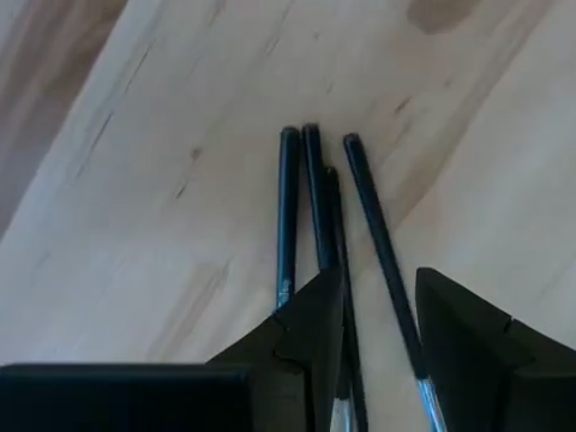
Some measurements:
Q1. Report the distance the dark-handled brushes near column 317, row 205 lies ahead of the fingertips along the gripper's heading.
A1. About 15 mm along the axis.

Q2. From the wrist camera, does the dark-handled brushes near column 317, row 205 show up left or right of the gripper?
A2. That's left.

